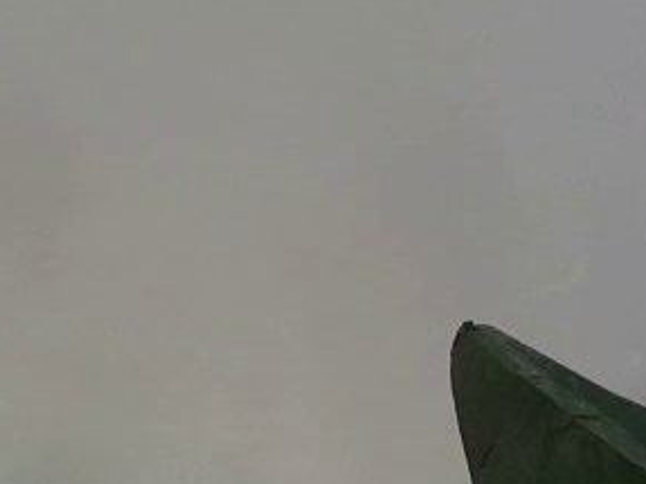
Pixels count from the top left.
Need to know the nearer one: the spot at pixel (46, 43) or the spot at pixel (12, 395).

The spot at pixel (46, 43) is nearer the lens.

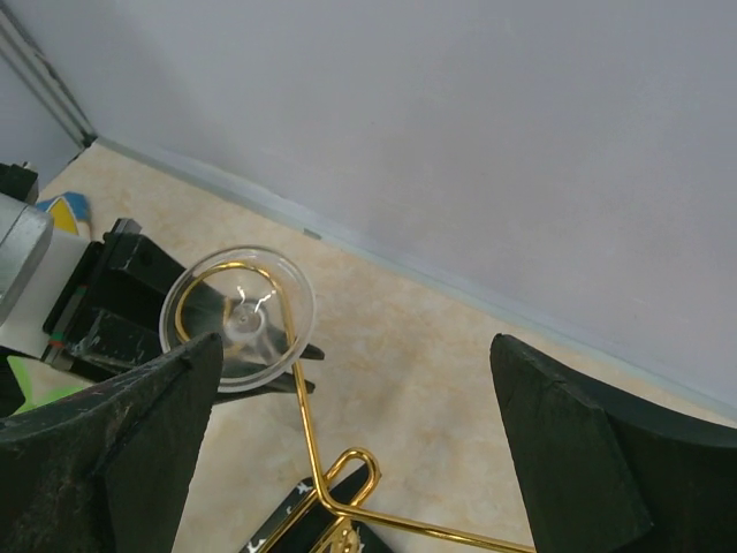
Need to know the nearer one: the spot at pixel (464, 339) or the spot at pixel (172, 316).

The spot at pixel (172, 316) is nearer the lens.

